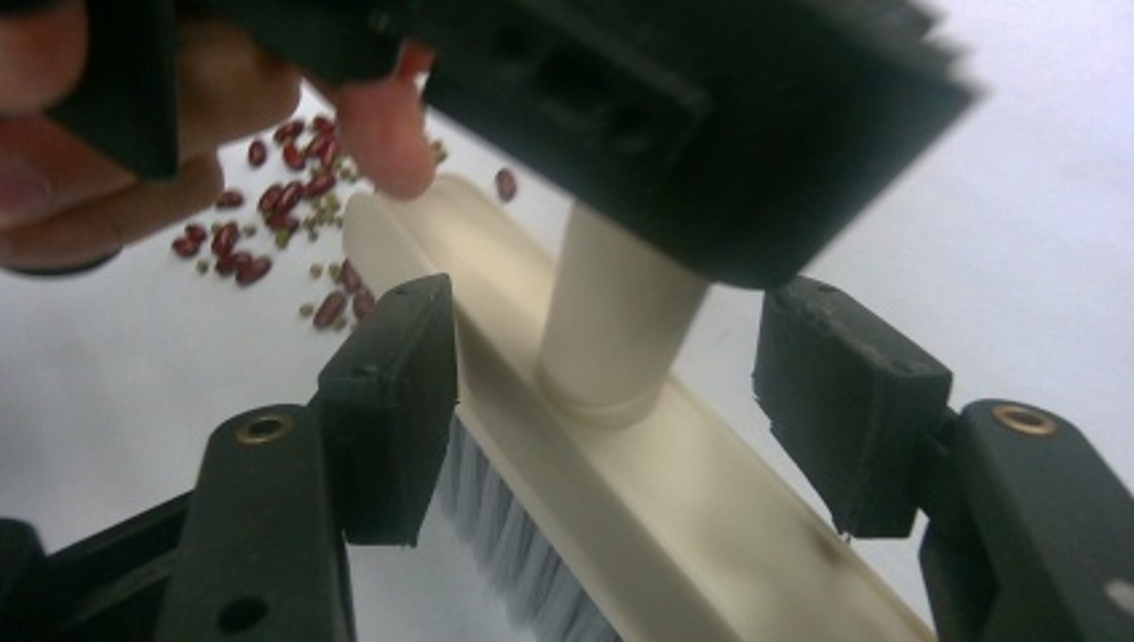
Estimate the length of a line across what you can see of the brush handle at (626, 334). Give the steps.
Actual size ~ 1.9 cm
Edge pixels: (552, 300), (671, 354)
Size in pixels = sqrt((671 - 552)**2 + (354 - 300)**2) = 131 px
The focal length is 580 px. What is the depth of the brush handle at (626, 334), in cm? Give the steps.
Distance from the camera = focal length * actual size / size in pixels = 580 * 1.9 / 131 = 8.4 cm
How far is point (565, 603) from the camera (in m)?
0.16
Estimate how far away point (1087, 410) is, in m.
0.16
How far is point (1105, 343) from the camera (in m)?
0.17
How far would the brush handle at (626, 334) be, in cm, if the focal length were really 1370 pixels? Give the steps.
Distance from the camera = focal length * actual size / size in pixels = 1370 * 1.9 / 131 = 19.9 cm
